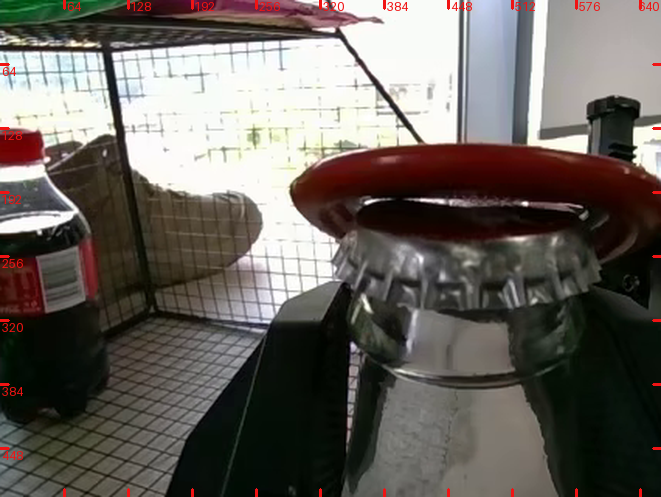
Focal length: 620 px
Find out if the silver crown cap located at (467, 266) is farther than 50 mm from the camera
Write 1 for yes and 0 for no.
1
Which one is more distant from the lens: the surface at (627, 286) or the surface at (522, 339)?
the surface at (627, 286)
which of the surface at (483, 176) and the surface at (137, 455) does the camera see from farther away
the surface at (137, 455)
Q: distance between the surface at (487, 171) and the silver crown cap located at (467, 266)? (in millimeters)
around 11 mm
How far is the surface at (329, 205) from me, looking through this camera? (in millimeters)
around 77 mm
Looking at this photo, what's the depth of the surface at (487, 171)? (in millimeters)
around 67 mm
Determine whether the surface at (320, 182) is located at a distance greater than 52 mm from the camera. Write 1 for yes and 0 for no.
1
